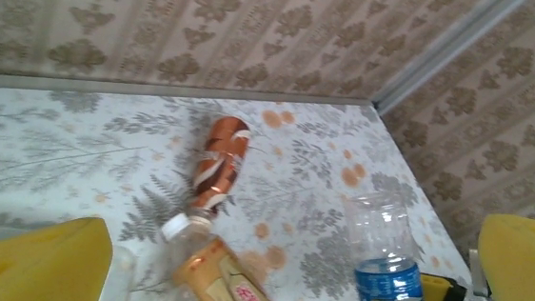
Relative distance to fingertips: is the orange label at pixel column 222, row 278 or the orange-brown bottle at pixel column 222, row 159 closer?
orange label
